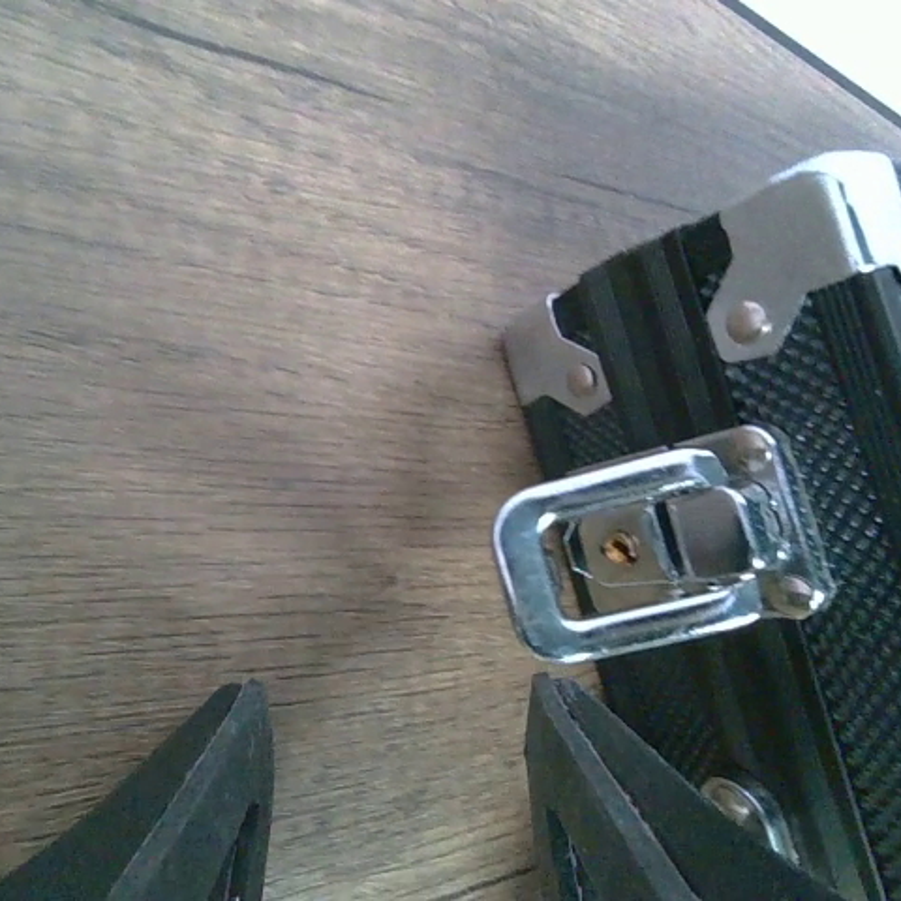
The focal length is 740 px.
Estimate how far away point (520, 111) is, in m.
0.159
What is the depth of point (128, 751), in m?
0.091
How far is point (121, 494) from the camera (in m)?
0.097
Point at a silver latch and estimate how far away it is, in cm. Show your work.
Position in the image: (691, 539)
Edges: (505, 594), (807, 512)
Size in the image = sqrt((807 - 505)^2 + (594 - 512)^2) = 313 px
True size: about 4.1 cm
Depth = focal length * true size / size in the image = 740 * 4.1 / 313 = 9.7 cm
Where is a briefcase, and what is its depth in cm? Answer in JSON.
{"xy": [753, 534], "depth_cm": 9.6}
